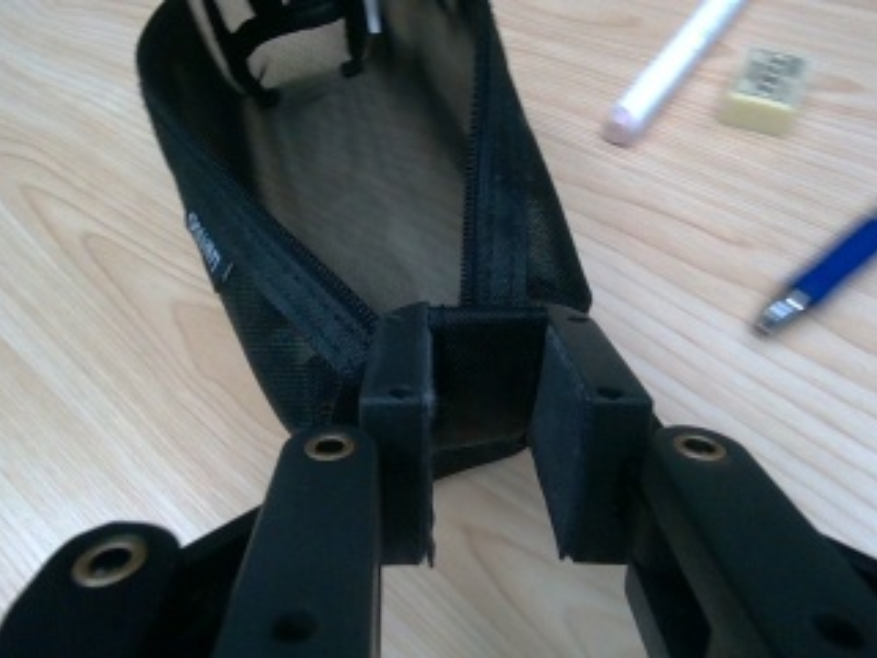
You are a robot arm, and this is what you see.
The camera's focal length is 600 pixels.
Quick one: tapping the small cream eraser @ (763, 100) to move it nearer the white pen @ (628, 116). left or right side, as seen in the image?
Right.

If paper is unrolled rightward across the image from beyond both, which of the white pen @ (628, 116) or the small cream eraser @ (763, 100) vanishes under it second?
The small cream eraser.

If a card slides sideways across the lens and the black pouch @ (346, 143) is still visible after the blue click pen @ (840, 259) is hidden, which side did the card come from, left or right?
Right.

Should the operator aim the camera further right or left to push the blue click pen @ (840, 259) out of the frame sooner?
Left.

